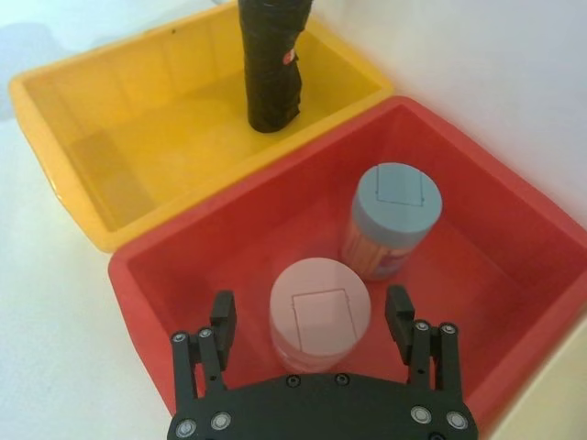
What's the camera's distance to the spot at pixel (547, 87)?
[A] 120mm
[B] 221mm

B

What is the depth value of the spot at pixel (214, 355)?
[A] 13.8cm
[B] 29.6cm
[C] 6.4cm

A

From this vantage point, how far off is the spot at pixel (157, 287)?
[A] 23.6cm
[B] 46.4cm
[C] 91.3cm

A

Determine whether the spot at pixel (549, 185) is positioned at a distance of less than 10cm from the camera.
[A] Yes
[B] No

B

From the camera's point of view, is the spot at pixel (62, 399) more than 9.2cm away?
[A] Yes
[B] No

A

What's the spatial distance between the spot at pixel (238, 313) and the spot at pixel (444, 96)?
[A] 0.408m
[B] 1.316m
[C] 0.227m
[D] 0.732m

C

